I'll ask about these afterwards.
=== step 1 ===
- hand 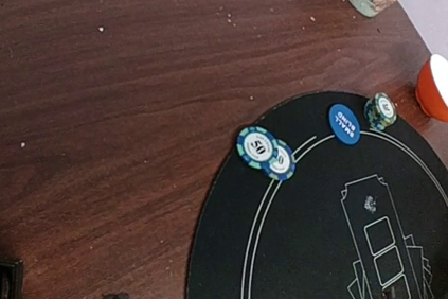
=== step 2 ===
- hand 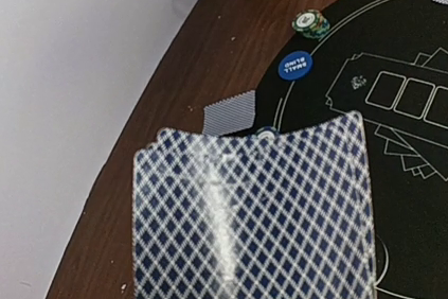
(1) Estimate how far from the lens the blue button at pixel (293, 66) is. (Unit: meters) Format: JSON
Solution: {"answer_m": 0.459}
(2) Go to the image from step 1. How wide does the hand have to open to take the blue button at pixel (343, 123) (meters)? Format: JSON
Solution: {"answer_m": 0.048}
